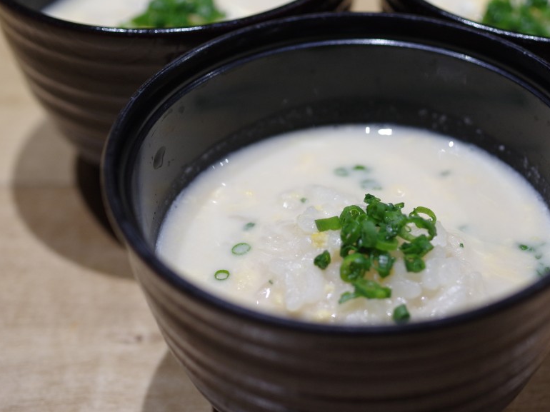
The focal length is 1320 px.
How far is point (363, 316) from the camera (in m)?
0.298
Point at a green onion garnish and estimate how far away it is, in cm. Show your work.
Location: (377, 243)
Edge pixels: (321, 267), (433, 213)
Size in the image = sqrt((433 - 321)^2 + (267 - 213)^2) = 124 px
Actual size ≈ 2.9 cm
Distance = focal length * actual size / size in the image = 1320 * 2.9 / 124 = 30.9 cm
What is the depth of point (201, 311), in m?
0.272
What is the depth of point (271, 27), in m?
0.345
